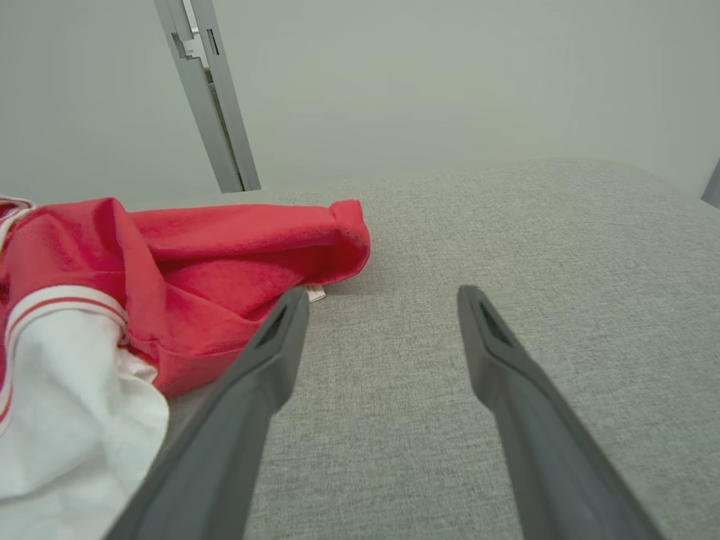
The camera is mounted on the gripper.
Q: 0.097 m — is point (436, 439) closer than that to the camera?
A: nope
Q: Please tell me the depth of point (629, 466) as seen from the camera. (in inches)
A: ~5.8 in
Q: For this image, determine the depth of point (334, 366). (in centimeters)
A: ~19.6 cm
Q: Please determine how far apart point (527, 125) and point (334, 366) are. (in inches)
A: ~25.6 in
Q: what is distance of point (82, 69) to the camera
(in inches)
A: ~22.6 in
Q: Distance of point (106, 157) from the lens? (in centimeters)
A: ~65.8 cm
